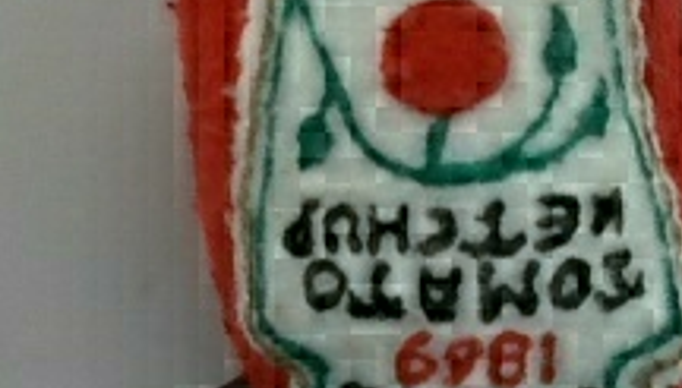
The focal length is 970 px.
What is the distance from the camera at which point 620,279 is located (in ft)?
0.41

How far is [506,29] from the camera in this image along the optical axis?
4.92 inches

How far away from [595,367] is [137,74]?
0.313 ft

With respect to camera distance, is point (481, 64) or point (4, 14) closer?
point (481, 64)

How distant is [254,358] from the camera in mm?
128

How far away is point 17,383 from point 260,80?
0.09 m

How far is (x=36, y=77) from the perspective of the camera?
0.17 m

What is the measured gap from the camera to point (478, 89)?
0.12 metres

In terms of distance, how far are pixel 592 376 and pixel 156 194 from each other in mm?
86

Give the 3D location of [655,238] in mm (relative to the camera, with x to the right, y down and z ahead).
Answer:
(39, 6, 127)

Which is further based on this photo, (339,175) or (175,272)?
(175,272)

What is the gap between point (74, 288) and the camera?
0.18 m

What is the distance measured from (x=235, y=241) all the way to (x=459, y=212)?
0.03 meters

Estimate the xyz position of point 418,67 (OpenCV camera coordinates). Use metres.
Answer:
(0.010, -0.016, 0.125)

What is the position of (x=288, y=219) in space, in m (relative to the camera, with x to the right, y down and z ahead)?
(-0.007, 0.003, 0.128)

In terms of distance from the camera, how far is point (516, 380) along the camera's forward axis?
0.412 feet

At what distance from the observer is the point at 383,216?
127 mm

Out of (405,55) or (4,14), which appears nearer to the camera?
(405,55)

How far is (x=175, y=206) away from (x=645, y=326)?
0.09m

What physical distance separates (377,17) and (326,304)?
0.123 ft

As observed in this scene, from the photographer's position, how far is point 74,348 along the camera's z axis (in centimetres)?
17.7
